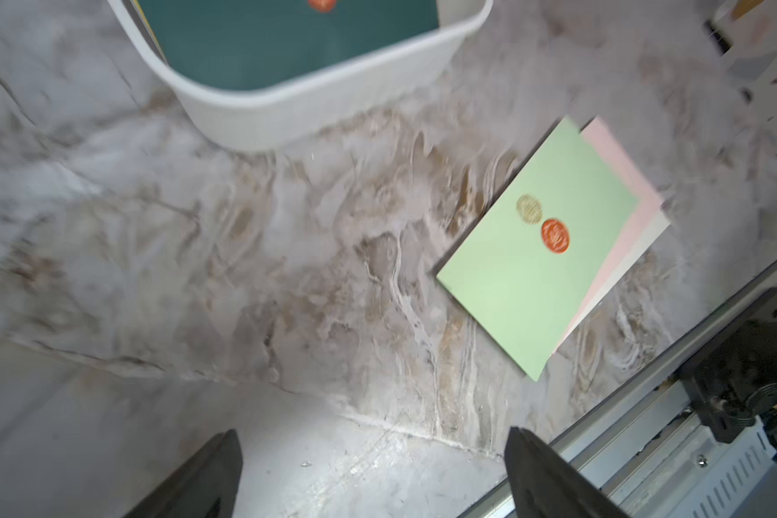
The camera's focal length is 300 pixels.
The orange seal located at [554, 231] within 60 cm of the fingers' ends?
=> Yep
Can you see if the green envelope located at [519, 285] is left of the fingertips?
=> Nope
What is the remaining forward travel for the fingers to reach the green envelope located at [519, 285]? (Unit: centimeters) Answer in a sentence.
=> The green envelope located at [519, 285] lies ahead of the gripper tips, along the gripper axis, by 16.2 cm.
